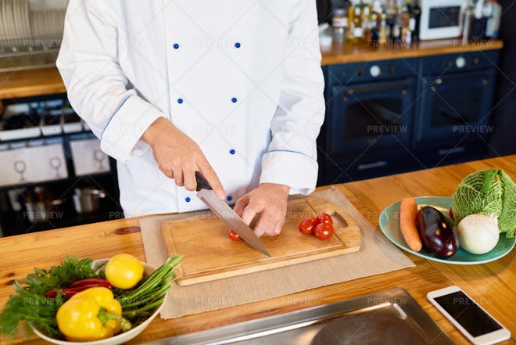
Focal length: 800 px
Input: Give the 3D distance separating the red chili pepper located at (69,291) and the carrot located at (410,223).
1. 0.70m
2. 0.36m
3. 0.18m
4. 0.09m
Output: 1. 0.70m
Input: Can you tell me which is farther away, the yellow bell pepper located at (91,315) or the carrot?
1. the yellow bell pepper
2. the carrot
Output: 2. the carrot
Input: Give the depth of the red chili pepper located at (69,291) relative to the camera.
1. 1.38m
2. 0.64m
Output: 1. 1.38m
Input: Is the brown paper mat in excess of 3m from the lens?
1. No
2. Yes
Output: 1. No
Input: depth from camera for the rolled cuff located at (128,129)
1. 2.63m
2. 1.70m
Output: 2. 1.70m
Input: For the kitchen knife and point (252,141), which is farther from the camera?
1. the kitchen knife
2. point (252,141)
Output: 2. point (252,141)
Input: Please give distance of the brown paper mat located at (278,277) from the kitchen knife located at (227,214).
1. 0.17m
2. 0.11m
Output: 1. 0.17m
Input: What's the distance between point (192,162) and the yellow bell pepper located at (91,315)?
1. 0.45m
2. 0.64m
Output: 1. 0.45m
